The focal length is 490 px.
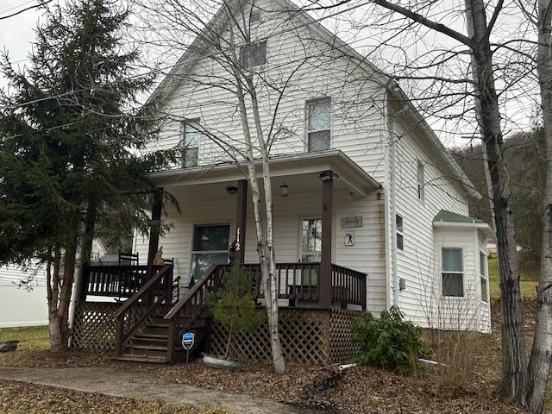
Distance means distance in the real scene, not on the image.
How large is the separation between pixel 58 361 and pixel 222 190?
468cm

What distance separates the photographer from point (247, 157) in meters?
7.90

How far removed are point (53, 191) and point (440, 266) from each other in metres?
9.75

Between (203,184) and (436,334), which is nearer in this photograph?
(436,334)

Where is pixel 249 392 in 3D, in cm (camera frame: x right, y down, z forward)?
(-34, 237, 621)

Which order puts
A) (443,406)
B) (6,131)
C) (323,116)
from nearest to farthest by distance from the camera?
(443,406)
(6,131)
(323,116)

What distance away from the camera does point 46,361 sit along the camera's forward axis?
28.8 ft

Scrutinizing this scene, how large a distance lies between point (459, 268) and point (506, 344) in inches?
286

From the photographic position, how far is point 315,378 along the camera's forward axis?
22.0 feet

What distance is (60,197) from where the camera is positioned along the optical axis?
8.30 meters

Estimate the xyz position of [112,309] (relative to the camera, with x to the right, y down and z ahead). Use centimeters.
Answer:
(-339, 212, 1011)

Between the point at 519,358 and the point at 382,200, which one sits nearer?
the point at 519,358

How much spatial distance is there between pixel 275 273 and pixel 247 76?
3278 millimetres

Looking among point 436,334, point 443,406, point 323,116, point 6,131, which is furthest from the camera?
point 323,116

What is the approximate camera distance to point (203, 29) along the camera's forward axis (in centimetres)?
841

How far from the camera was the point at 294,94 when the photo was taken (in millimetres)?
11586

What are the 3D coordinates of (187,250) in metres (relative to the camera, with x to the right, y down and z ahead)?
(-2.21, 1.09, 12.20)

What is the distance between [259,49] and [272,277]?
5.03m

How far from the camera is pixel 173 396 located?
5848mm

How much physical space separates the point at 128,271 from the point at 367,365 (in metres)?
5.40

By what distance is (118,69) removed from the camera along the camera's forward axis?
9969 millimetres

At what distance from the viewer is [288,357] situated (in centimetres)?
823

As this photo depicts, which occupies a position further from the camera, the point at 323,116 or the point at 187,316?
the point at 323,116
